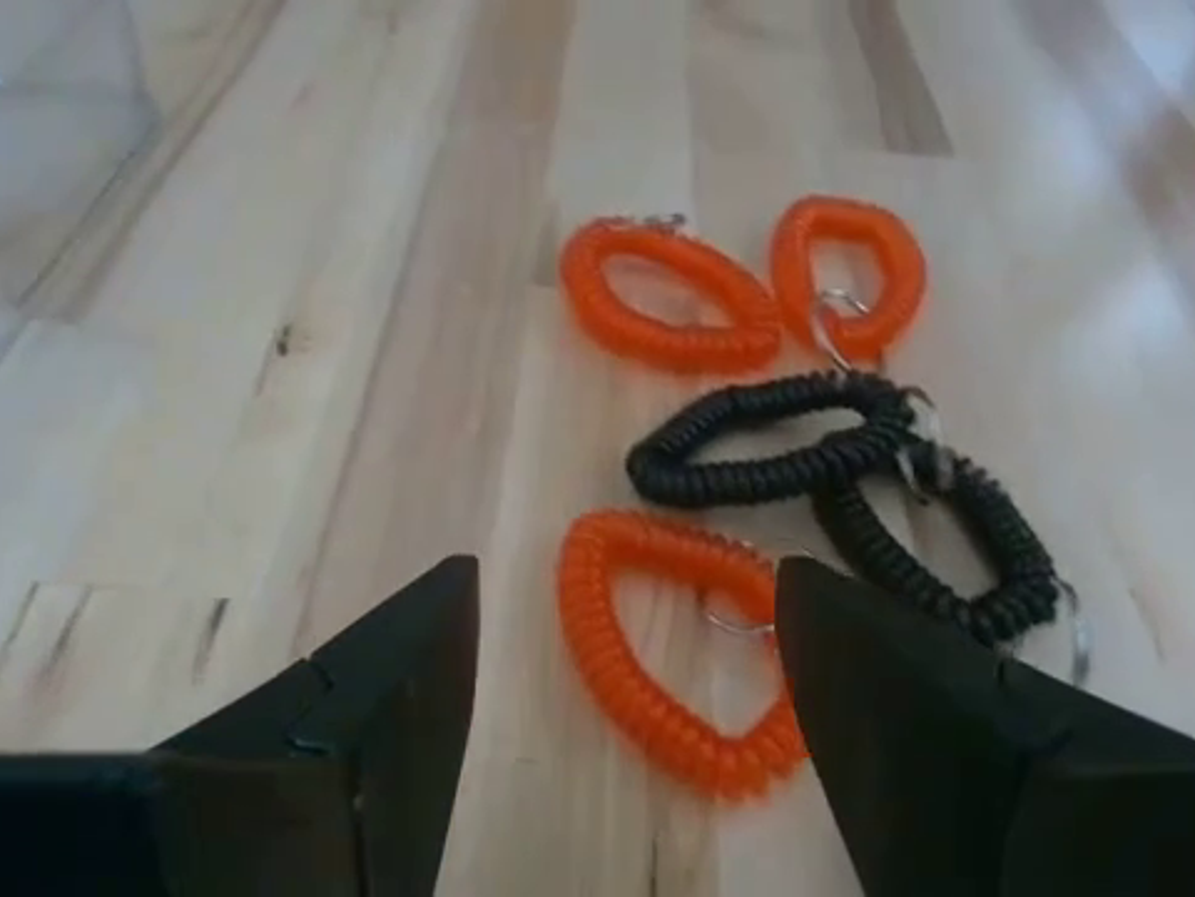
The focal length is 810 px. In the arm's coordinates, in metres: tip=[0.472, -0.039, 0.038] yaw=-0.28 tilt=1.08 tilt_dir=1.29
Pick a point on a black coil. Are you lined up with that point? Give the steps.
Black coil: pixel (680, 482)
Spot straight below the gripper: (620, 725)
Gap right in the picture ≈ 0.015 m
Gap up in the picture ≈ 0.050 m
Picture right, in the arm's axes = (cos(yaw), sin(yaw)) = (cos(-0.28), sin(-0.28)) = (0.961, -0.276)
Picture up, in the arm's axes = (-sin(yaw), cos(yaw)) = (0.276, 0.961)
Move = gap right × picture right + gap up × picture up = 0.015 × (0.961, -0.276) + 0.050 × (0.276, 0.961) = (0.028, 0.044) m
New position = tip + move = (0.472, -0.039) + (0.028, 0.044) = (0.500, 0.005) m
Length of the move = √(0.028² + 0.044²) = 0.052 m
Lined up (within 0.02 m)? 0.052 ≥ 0.02, so no
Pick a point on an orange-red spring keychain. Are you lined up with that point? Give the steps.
Orange-red spring keychain: pixel (730, 763)
Spot straight below the gripper: (620, 725)
Gap right in the picture ≈ 0.018 m
Gap up in the picture ≈ -0.006 m
Picture right, in the arm's axes = (cos(yaw), sin(yaw)) = (cos(-0.28), sin(-0.28)) = (0.961, -0.276)
Picture up, in the arm's axes = (-sin(yaw), cos(yaw)) = (0.276, 0.961)
Move = gap right × picture right + gap up × picture up = 0.018 × (0.961, -0.276) + (-0.006) × (0.276, 0.961) = (0.016, -0.011) m
New position = tip + move = (0.472, -0.039) + (0.016, -0.011) = (0.488, -0.050) m
Length of the move = √(0.016² + (-0.011)²) = 0.019 m
Lined up (within 0.02 m)? 0.019 < 0.02, so yes
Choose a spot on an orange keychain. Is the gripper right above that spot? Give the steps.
Orange keychain: pixel (690, 350)
Spot straight below the gripper: (620, 725)
Gap right in the picture ≈ 0.022 m
Gap up in the picture ≈ 0.094 m
Picture right, in the arm's axes = (cos(yaw), sin(yaw)) = (cos(-0.28), sin(-0.28)) = (0.961, -0.276)
Picture up, in the arm's axes = (-sin(yaw), cos(yaw)) = (0.276, 0.961)
Move = gap right × picture right + gap up × picture up = 0.022 × (0.961, -0.276) + 0.094 × (0.276, 0.961) = (0.047, 0.084) m
New position = tip + move = (0.472, -0.039) + (0.047, 0.084) = (0.519, 0.045) m
Length of the move = √(0.047² + 0.084²) = 0.096 m
Lined up (within 0.02 m)? 0.096 ≥ 0.02, so no
